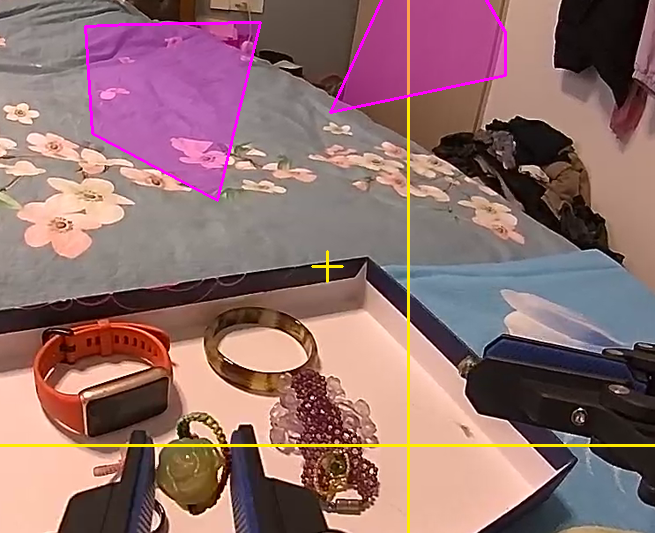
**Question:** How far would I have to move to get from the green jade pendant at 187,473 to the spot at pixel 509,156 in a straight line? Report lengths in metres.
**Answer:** Straight line: 1.685 metres.

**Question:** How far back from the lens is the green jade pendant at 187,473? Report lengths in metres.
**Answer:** About 0.113 metres.

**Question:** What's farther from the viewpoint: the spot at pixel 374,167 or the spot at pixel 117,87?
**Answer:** The spot at pixel 117,87 is more distant.

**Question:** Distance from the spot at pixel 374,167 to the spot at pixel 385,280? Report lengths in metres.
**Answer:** Around 0.581 metres.

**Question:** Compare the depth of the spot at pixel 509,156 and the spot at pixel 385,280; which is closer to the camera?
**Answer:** The spot at pixel 385,280 sits closer.

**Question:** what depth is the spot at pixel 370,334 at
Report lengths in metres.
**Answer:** The depth is 0.337 metres.

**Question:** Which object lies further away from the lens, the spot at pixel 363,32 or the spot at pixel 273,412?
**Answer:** The spot at pixel 363,32.

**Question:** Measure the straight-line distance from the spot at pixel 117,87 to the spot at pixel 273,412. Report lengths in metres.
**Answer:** Straight line: 1.011 metres.

